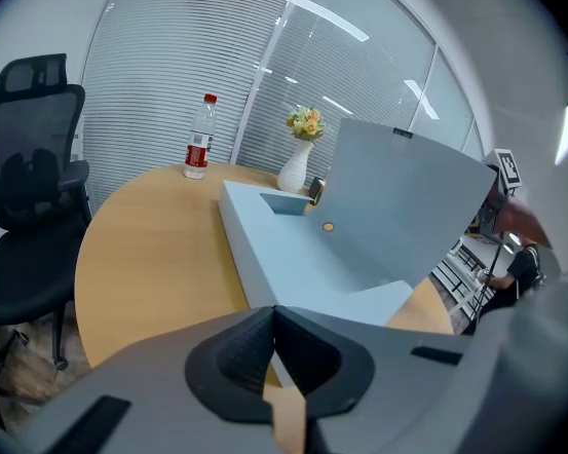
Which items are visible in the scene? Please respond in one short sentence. A bottle, a vase of flowers, an open pale box, a round wooden table, a black office chair and a person are visible.
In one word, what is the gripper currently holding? Nothing
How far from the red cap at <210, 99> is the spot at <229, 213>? 32.9 centimeters
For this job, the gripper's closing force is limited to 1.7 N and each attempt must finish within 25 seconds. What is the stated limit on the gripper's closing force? The gripper's closing force is limited to 1.7 N.
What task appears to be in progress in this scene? Opening or closing a box
